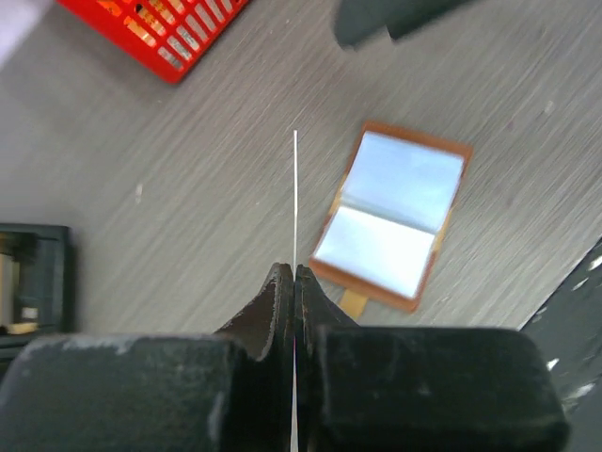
**Question:** What is the distance between the camera and the spot at (285, 137)? No need to be exact. Spell it out.
**Answer:** Fifteen inches.

**Question:** How far away from the viewer does the spot at (17, 307) sit? No need to be exact. Spell it out.
**Answer:** Sixteen inches.

**Question:** Estimate depth: the spot at (128, 236). No need to be exact. Spell it out.
**Answer:** Sixteen inches.

**Question:** How far does the camera sit from the spot at (354, 14)? No need to be exact. Spell it out.
**Answer:** Six inches.

